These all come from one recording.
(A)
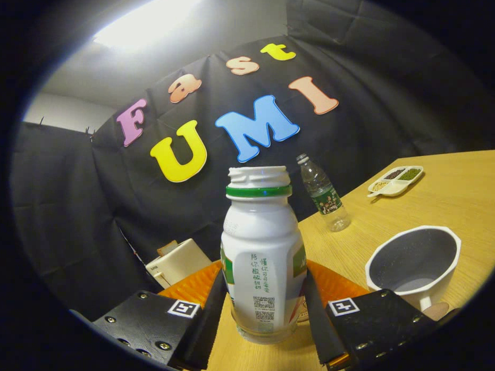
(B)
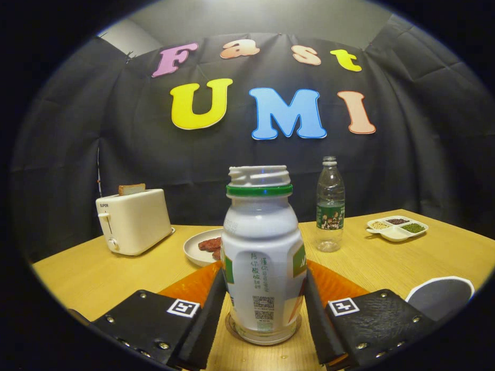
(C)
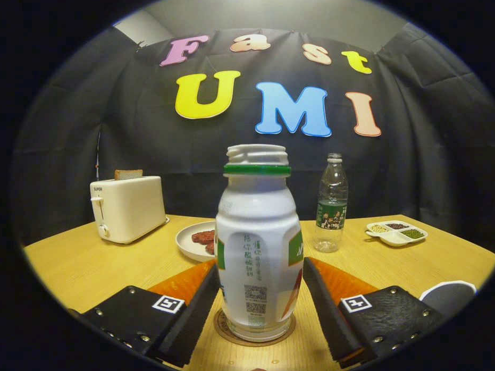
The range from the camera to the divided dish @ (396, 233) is 0.314 meters.
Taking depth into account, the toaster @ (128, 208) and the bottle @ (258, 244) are 0.336 meters apart.
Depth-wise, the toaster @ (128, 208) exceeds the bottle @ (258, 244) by 0.216 meters.
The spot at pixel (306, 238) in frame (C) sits 0.372 meters from the camera.
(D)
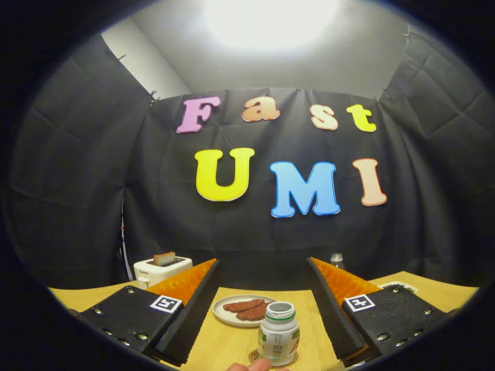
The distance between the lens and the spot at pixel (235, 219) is 0.729 meters.
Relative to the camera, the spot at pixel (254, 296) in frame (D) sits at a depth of 0.437 meters.
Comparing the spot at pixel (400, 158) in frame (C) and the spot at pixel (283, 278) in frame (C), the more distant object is the spot at pixel (400, 158) in frame (C).
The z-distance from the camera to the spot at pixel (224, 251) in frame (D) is 0.686 meters.
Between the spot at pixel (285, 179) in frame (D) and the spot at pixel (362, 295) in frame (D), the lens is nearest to the spot at pixel (362, 295) in frame (D).
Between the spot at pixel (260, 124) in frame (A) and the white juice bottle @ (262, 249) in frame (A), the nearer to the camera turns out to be the white juice bottle @ (262, 249) in frame (A).
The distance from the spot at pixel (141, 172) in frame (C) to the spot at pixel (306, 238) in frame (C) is 0.478 meters.
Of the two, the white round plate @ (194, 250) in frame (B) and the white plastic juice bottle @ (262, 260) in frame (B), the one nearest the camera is the white plastic juice bottle.
